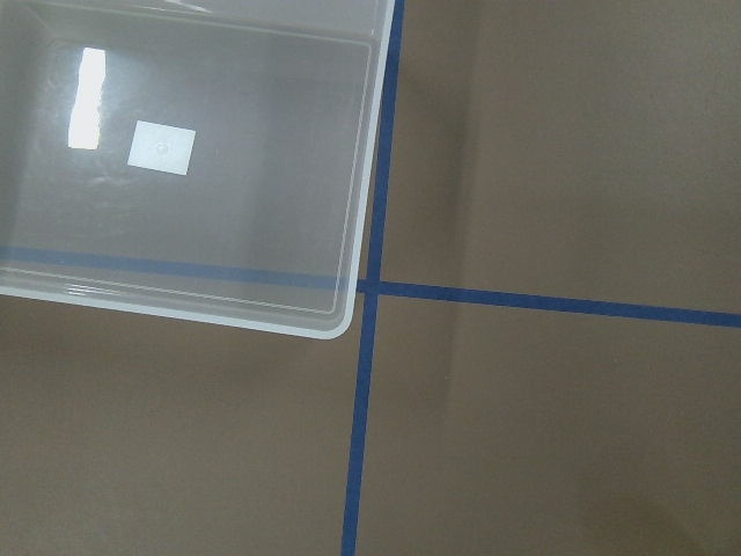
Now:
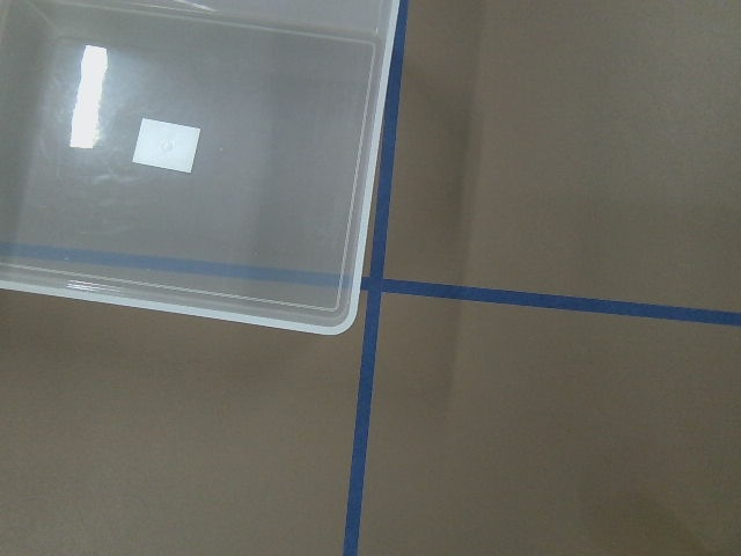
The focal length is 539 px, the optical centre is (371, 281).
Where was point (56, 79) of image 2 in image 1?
[50, 81]
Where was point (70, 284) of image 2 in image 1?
[65, 288]
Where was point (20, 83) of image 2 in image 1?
[14, 86]
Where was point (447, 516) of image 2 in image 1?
[444, 518]
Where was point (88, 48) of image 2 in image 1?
[85, 49]
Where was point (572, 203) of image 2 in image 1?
[569, 204]
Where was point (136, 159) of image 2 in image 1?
[131, 161]
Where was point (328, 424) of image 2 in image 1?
[325, 427]
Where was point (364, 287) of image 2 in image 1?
[360, 290]
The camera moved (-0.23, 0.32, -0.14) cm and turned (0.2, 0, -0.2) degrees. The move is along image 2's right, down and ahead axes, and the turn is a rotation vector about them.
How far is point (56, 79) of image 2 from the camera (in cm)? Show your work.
Match in image 1: (50, 81)
Lens distortion: small
Corrected for the turn = (50, 81) rotated by (-0.2, 0, 0.2) degrees = (51, 82)
Parallax in x = 51 - 56 = -5 px, too small to triangulate
Depth ~ 41.0 cm
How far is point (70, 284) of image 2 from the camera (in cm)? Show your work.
Match in image 1: (65, 288)
Lens distortion: small
Corrected for the turn = (65, 288) rotated by (-0.2, 0, 0.2) degrees = (65, 289)
Parallax in x = 65 - 70 = -5 px, too small to triangulate
Depth ~ 39.4 cm
